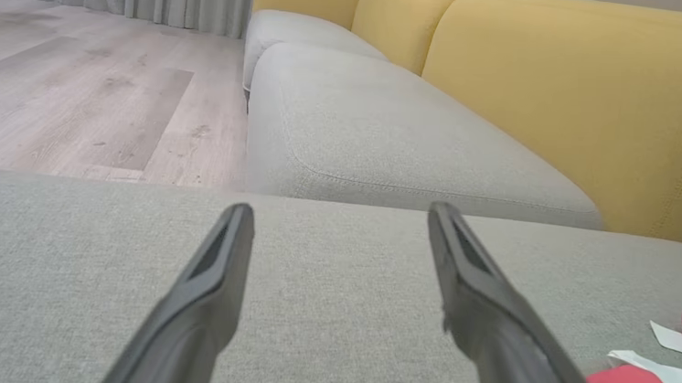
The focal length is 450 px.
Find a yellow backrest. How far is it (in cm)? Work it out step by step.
Pixel: (599, 78)
Opposite edges: (604, 219), (656, 9)
Span in the image = sqrt((656 - 604)^2 + (219 - 9)^2) = 216 px
Real span ≈ 41.3 cm
Distance from the camera = focal length * real span / span in the image = 450 * 41.3 / 216 = 86.0 cm
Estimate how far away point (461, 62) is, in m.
1.415
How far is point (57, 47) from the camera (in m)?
2.115
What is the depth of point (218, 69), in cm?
242.0
